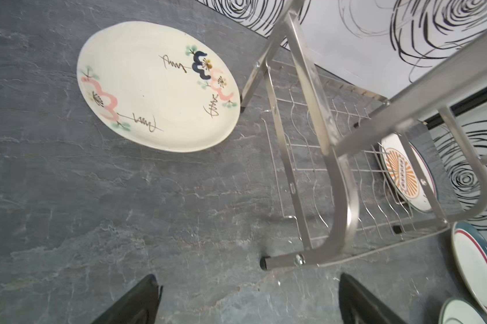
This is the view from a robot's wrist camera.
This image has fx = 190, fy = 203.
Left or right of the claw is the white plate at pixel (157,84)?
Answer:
The side of the gripper that the white plate at pixel (157,84) is on is the left.
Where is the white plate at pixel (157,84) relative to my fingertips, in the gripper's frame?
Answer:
Using the gripper's own axes, the move from the fingertips to the white plate at pixel (157,84) is 12.3 centimeters to the left, 6.9 centimeters up and 23.0 centimeters forward.
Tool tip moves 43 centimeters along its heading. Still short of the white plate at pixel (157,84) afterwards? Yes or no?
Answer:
No
